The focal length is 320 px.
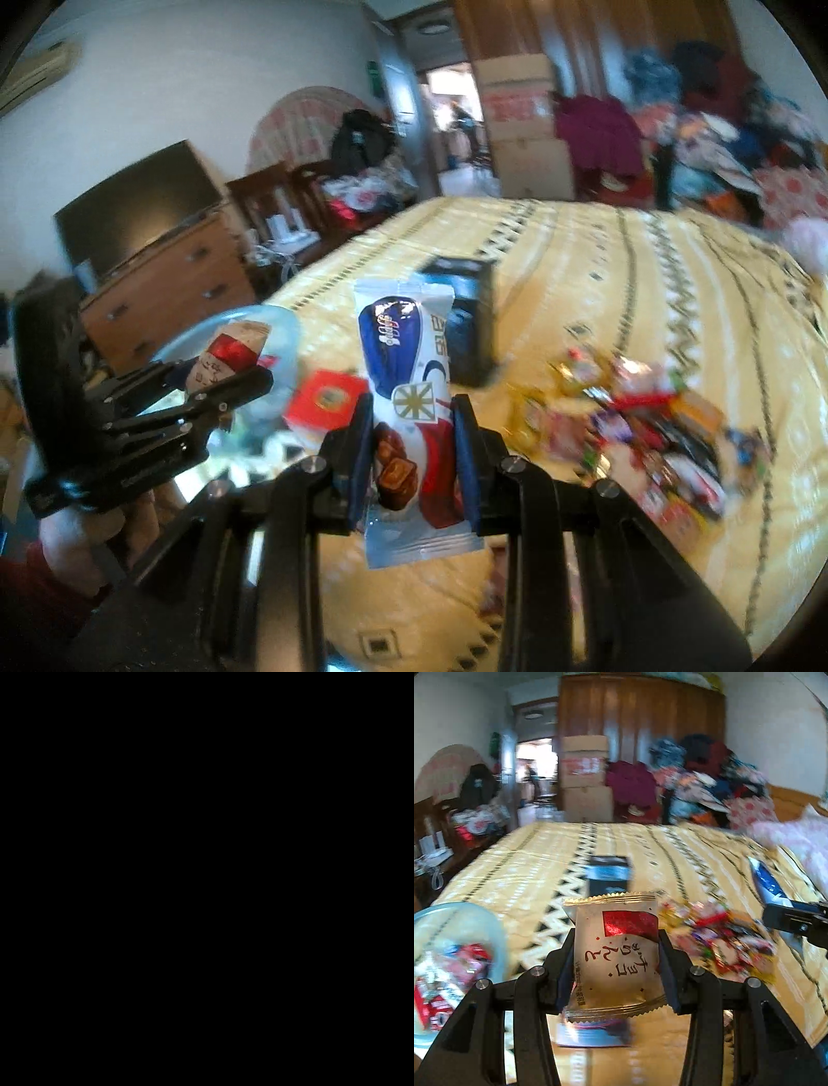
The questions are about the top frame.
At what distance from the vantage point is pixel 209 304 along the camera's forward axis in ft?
3.966

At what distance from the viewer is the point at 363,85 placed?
2.100m

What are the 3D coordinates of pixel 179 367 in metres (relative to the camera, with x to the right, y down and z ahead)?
(-0.154, 0.027, 0.174)

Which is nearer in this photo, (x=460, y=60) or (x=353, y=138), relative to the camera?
(x=353, y=138)

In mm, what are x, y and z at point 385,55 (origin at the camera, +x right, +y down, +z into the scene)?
(-181, -2228, 1872)

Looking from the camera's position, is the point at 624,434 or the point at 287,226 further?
the point at 287,226

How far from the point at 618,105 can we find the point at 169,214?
7.505 feet

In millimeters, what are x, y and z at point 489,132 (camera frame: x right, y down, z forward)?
(444, -1078, 1473)

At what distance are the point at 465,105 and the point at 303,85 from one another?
11.019 feet

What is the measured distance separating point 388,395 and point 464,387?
0.384 meters

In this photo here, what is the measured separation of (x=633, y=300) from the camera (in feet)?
1.779

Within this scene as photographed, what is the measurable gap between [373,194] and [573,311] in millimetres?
1691

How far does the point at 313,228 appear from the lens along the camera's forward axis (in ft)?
5.956

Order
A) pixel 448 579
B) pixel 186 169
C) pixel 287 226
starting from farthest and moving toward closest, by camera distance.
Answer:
pixel 287 226 → pixel 186 169 → pixel 448 579

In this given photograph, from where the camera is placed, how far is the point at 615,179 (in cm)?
118.9

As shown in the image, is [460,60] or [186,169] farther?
[460,60]

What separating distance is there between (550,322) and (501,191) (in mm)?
1316

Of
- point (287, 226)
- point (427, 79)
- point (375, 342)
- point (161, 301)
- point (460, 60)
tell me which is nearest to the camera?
point (375, 342)

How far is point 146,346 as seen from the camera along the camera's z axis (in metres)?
0.988

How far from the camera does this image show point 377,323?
0.392 feet

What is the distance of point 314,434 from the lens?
0.911ft

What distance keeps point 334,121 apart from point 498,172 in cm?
132.0

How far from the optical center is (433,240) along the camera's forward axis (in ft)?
3.198
